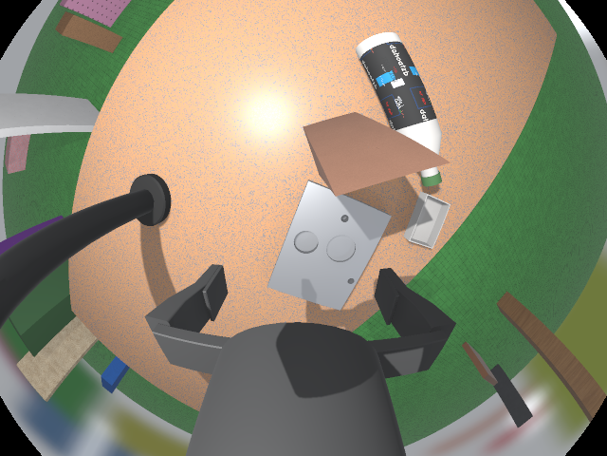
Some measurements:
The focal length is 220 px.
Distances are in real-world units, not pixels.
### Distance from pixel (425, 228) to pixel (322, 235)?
6.8 inches

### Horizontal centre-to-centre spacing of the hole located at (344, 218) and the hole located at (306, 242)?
2.6 inches

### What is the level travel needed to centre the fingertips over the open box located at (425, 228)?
7.6 inches

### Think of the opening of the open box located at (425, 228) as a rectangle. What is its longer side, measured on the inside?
2.9 inches

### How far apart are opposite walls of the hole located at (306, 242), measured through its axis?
1.4 inches

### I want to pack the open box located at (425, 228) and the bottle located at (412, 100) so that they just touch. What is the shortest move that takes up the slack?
0.6 inches

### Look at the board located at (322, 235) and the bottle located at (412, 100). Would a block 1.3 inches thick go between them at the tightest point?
yes

